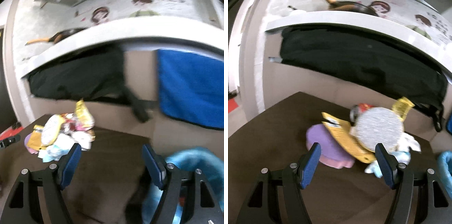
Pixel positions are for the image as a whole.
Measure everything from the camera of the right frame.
How much distance lies between point x=348, y=142 and the yellow packet at x=346, y=138, point to point (inches)? Digits only. 0.6
Depth-wise, point x=348, y=142 or point x=403, y=100: which comes first? point x=348, y=142
Which object lies further away from the lens, point x=305, y=165 or the dark brown table at x=261, y=138? dark brown table at x=261, y=138
